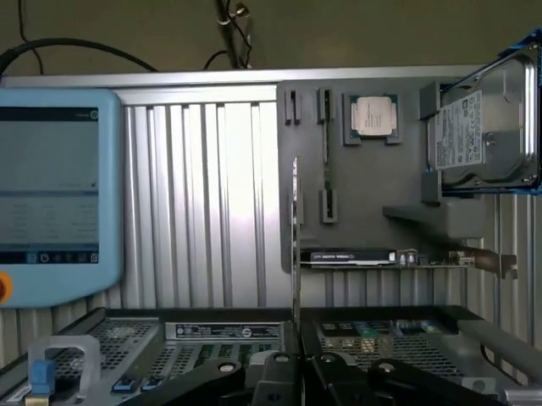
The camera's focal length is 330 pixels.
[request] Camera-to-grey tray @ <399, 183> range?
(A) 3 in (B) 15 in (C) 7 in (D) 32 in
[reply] B
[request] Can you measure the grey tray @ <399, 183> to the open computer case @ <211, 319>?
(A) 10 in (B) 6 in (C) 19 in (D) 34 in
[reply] A
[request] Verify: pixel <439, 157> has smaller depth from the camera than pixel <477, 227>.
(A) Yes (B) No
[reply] B
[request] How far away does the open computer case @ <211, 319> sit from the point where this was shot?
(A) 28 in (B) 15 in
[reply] B
